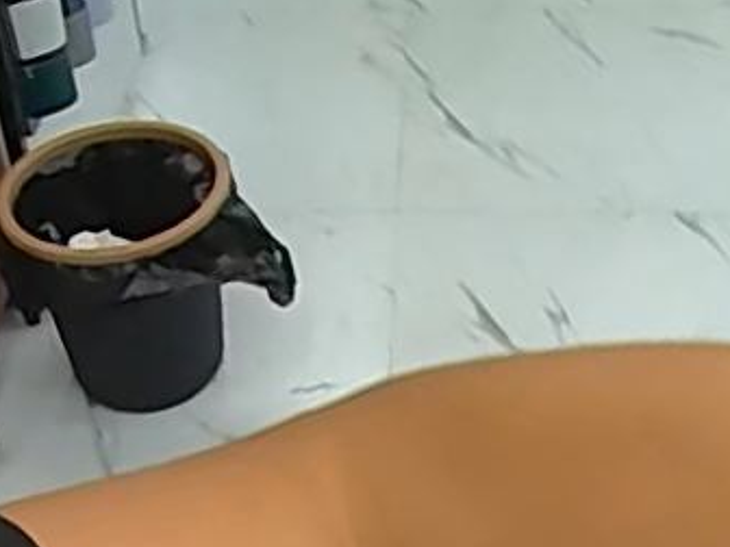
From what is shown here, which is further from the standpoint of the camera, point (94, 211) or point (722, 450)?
point (94, 211)

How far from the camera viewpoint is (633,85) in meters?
1.896

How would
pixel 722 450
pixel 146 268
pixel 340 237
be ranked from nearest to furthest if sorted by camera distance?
pixel 722 450 → pixel 146 268 → pixel 340 237

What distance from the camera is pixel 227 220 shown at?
1.307 meters

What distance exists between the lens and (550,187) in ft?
5.644

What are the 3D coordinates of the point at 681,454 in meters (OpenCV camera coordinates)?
(0.075, 0.043, 0.288)

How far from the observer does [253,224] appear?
1.363 metres

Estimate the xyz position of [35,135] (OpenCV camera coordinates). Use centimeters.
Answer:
(-40.8, -17.1, 150.2)

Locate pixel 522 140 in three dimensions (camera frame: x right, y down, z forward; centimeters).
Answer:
(23.8, -20.2, 184.5)

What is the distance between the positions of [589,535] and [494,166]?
1.561 metres

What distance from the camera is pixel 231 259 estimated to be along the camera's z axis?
1.318 metres

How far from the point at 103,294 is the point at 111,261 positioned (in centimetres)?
4.0

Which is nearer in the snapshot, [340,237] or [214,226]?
[214,226]

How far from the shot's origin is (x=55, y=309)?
128.2 cm

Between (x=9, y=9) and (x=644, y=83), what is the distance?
978mm

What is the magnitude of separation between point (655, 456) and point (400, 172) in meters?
1.594

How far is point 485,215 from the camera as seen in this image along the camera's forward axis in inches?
67.97

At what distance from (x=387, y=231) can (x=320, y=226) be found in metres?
0.096

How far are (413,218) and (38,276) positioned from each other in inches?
25.40

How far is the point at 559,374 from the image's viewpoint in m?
0.319

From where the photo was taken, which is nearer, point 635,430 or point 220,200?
point 635,430

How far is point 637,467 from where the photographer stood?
0.289 meters

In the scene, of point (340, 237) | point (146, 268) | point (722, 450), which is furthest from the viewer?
point (340, 237)
